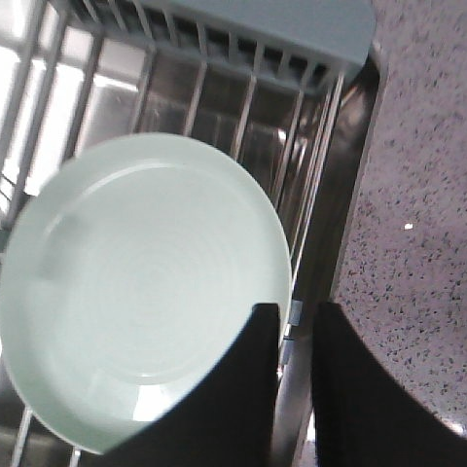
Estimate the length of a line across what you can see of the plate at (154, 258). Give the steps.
Actual span ≈ 18.1 cm
Edges: (8, 369), (255, 182)
Span in pixels = √((255 - 8)² + (369 - 182)²) = 310 px
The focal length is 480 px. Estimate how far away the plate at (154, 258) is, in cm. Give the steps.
Depth = focal length · actual span / span in pixels = 480 · 18.1 / 310 = 28.0 cm
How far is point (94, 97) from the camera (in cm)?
31.9
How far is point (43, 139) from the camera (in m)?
0.30
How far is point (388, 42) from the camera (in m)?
0.28
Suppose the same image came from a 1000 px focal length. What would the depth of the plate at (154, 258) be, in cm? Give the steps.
Depth = focal length · actual span / span in pixels = 1000 · 18.1 / 310 = 58.4 cm
